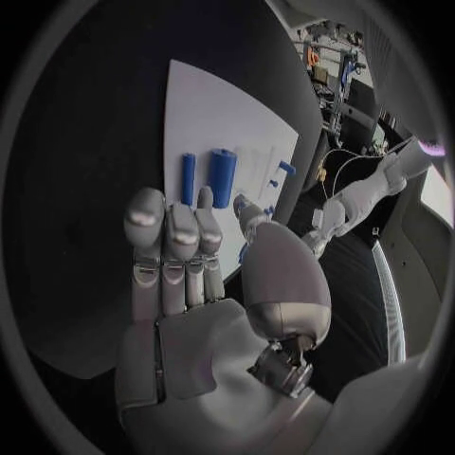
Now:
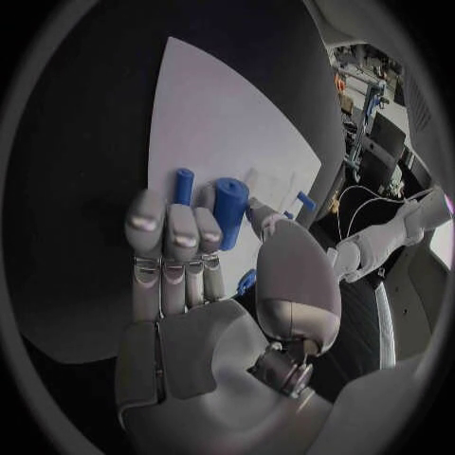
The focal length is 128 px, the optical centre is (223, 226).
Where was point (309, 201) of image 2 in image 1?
[290, 167]
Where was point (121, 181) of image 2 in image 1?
[143, 170]
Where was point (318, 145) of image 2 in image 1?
[293, 119]
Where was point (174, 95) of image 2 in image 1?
[179, 102]
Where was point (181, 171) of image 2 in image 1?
[186, 154]
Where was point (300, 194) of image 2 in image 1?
[282, 163]
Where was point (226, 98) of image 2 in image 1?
[214, 98]
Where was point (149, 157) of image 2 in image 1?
[164, 149]
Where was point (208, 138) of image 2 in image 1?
[204, 130]
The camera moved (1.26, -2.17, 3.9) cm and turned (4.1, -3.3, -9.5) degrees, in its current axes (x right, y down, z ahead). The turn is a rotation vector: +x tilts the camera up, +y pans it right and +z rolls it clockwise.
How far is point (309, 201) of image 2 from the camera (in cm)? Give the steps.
In image 1: (290, 167)
Lens distortion: too large to triangulate
Depth by eye ≈ 22.2 cm
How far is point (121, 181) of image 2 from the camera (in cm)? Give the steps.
In image 1: (143, 170)
Lens distortion: too large to triangulate
Depth by eye ≈ 7.8 cm
